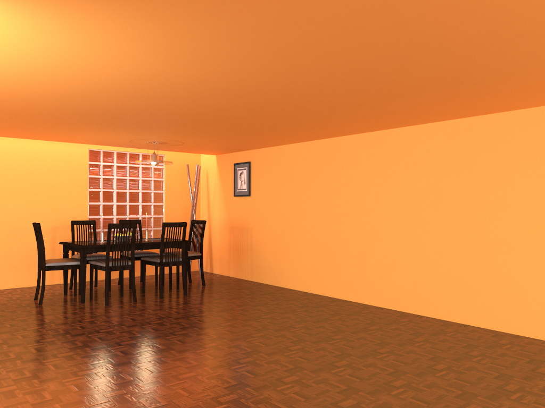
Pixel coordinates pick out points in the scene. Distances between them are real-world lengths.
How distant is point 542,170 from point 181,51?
2.73 meters

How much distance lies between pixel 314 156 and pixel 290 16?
3465 millimetres

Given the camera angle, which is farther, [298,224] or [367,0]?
[298,224]

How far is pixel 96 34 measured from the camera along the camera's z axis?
6.72 feet

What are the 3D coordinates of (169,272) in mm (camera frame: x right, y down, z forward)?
(-1190, 796, 5452)

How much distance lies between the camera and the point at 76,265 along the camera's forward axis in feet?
15.7

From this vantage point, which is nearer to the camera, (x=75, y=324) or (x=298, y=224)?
(x=75, y=324)

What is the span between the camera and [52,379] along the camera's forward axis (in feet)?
8.64

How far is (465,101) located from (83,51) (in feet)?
8.17

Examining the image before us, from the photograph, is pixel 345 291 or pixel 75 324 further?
pixel 345 291

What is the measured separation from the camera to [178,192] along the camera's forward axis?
22.7 feet

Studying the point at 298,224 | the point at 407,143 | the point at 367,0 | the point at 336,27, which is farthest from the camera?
the point at 298,224

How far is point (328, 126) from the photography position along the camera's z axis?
4.37 m

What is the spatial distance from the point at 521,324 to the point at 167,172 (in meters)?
4.89

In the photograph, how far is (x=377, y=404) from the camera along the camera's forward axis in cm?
231

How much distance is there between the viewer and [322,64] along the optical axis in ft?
8.07

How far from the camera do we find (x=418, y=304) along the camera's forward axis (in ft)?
13.9

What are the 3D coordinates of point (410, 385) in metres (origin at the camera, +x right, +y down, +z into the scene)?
(0.75, 0.98, 2.55)

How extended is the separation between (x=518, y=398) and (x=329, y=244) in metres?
2.83

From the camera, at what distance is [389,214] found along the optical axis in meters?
4.50

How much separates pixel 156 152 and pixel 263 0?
5.25m

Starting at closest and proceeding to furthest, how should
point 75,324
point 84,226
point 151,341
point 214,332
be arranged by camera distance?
1. point 151,341
2. point 214,332
3. point 75,324
4. point 84,226

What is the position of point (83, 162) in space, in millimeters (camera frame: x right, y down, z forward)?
(-2426, -536, 6053)
